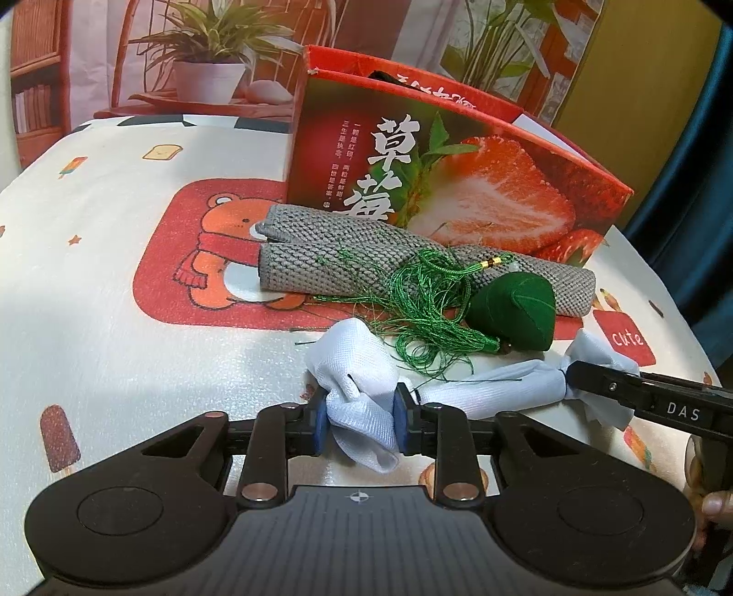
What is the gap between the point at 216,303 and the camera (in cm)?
19.8

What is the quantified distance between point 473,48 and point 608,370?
62.9 cm

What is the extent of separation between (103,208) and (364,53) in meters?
0.517

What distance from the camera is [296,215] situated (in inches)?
8.10

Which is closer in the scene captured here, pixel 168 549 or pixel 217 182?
pixel 168 549

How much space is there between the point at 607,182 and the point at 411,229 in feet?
0.618

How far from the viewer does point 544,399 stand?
193 mm

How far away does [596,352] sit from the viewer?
195mm

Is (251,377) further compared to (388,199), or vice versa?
(388,199)

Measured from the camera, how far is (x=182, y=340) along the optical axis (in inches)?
6.87

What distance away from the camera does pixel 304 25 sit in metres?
0.439

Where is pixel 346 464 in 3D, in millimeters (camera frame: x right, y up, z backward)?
(-7, -74, -152)

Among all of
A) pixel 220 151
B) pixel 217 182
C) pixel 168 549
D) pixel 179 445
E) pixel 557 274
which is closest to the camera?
pixel 168 549

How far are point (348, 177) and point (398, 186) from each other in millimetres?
35

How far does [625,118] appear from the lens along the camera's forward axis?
0.504m

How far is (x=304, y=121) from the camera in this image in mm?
179

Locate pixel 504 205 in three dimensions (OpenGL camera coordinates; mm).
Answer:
(111, 81, -241)

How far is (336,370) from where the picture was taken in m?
0.138

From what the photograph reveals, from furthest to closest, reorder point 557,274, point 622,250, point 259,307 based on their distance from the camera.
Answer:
point 622,250, point 557,274, point 259,307

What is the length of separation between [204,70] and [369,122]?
0.519 m

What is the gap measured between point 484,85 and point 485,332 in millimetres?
589

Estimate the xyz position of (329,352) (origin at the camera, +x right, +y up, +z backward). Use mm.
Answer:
(-14, -18, -146)

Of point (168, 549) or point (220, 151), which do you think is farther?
point (220, 151)
